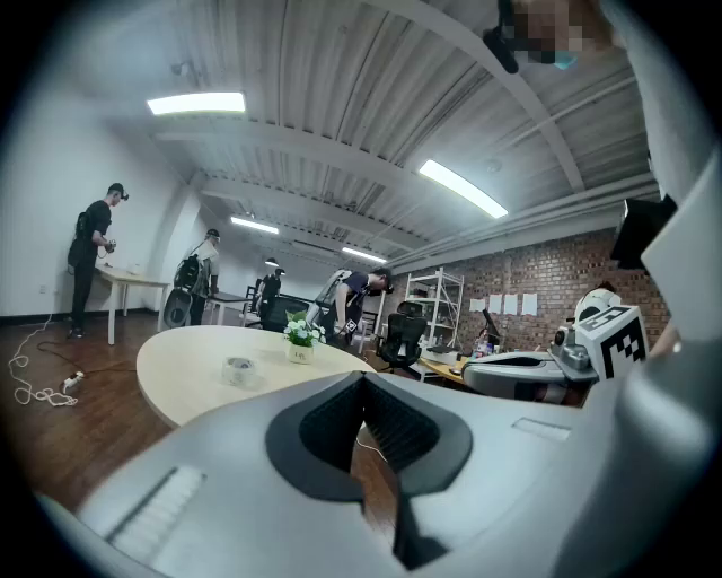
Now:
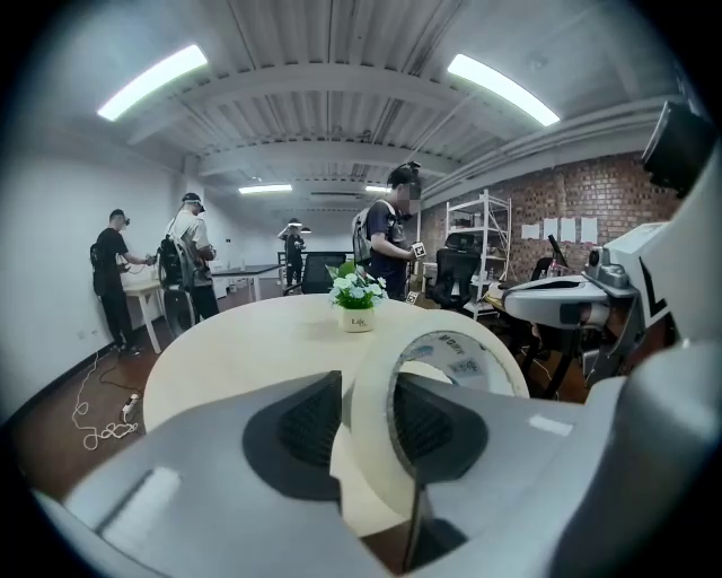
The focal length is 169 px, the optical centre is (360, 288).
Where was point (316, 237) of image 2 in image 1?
[288, 280]
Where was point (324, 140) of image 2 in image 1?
[317, 200]
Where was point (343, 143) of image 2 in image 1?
[332, 207]
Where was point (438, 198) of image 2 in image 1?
[404, 268]
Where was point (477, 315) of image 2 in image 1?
[424, 377]
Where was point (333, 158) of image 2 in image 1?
[320, 217]
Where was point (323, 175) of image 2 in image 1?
[308, 228]
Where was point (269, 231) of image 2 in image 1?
[245, 264]
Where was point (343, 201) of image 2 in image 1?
[321, 254]
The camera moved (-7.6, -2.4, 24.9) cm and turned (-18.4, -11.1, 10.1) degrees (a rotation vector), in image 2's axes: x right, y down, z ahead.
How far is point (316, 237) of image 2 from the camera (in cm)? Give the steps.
Match in image 1: (288, 280)
Lens distortion: small
Without the rotation = (288, 280) rotated by (18.4, 11.1, -10.1) degrees = (316, 236)
Disparity in y = 236 − 237 = -1 px, too small to triangulate
Estimated depth ≈ 486.2 cm
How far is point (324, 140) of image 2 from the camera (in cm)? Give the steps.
Match in image 1: (317, 200)
Lens distortion: too large to triangulate
Estimated depth ≈ 236.9 cm
